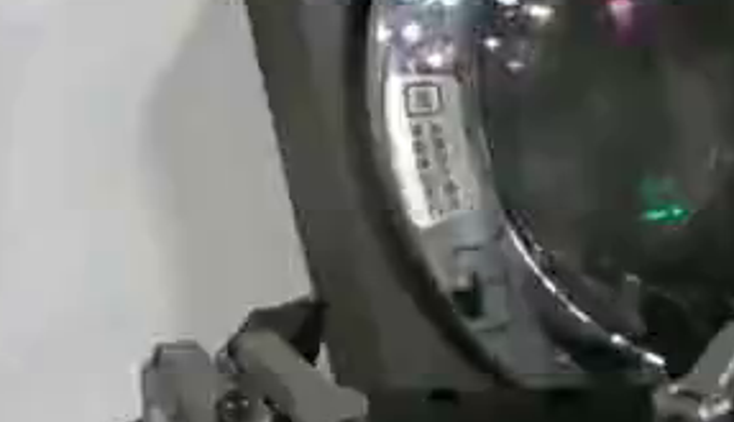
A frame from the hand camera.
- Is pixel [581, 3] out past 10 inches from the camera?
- yes
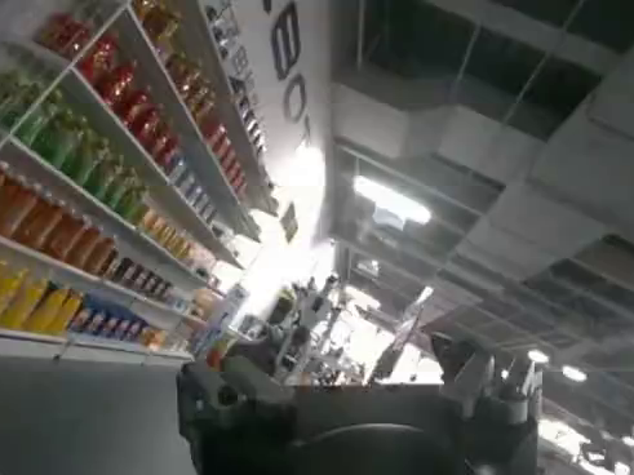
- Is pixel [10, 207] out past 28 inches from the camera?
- yes
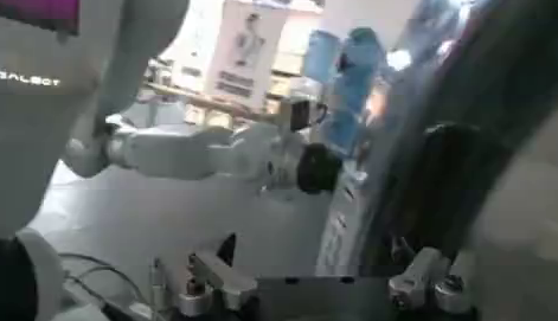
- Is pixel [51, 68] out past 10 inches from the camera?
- yes
